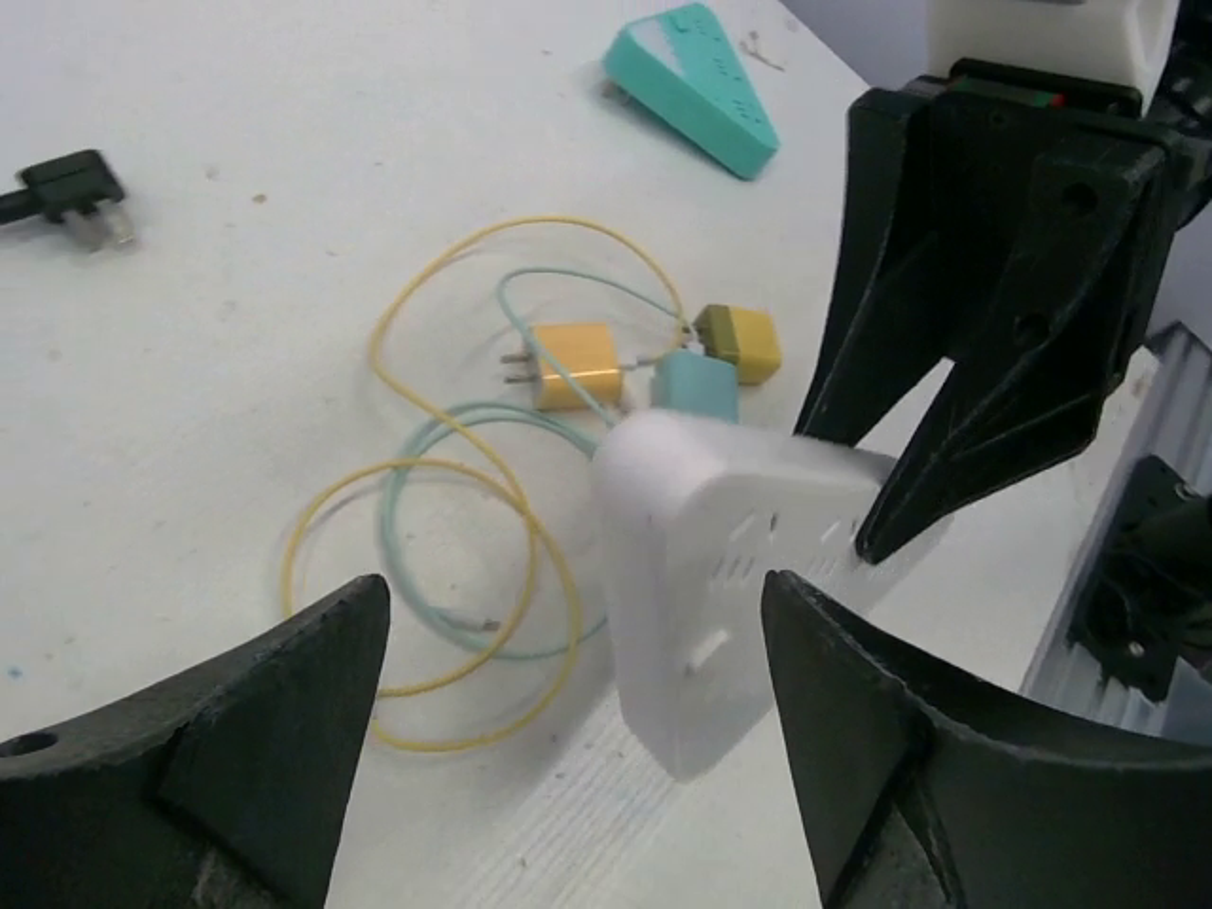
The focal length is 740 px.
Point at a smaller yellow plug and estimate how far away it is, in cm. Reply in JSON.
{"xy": [739, 336], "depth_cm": 43.8}
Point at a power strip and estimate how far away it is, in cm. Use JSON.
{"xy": [709, 502], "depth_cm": 16.5}
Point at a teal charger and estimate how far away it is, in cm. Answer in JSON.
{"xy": [675, 61], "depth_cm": 50.3}
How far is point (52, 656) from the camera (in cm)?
26.9
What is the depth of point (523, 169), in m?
0.464
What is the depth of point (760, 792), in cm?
34.6
